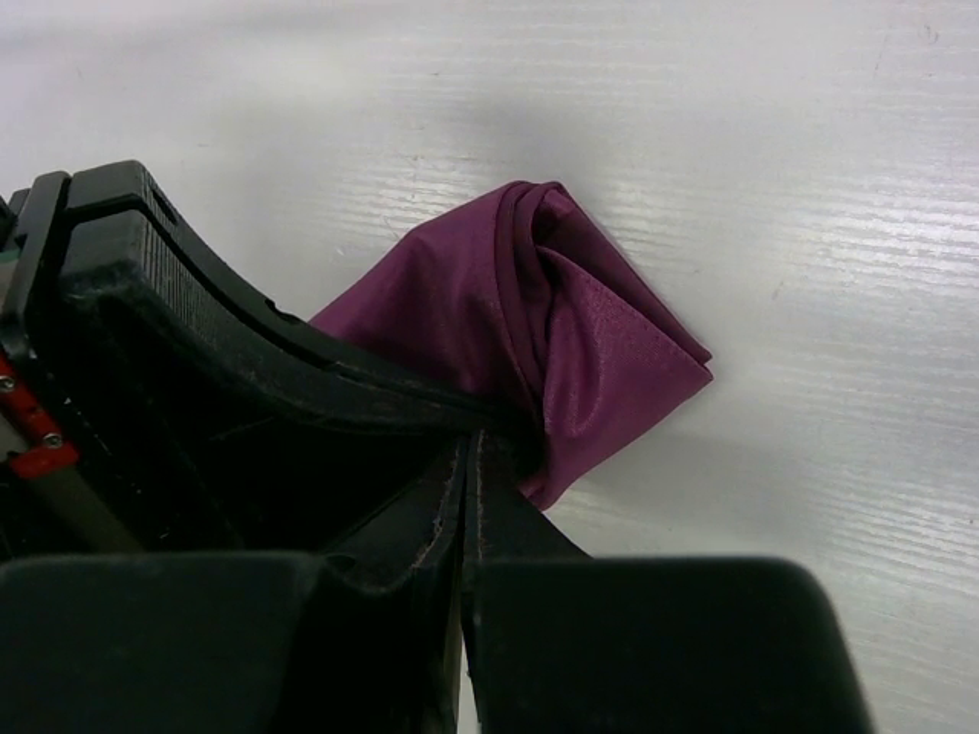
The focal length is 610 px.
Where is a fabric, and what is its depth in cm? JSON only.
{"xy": [589, 337], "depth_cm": 15.3}
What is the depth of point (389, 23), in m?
0.18
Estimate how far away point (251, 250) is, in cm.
21.6
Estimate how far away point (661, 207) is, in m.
0.16
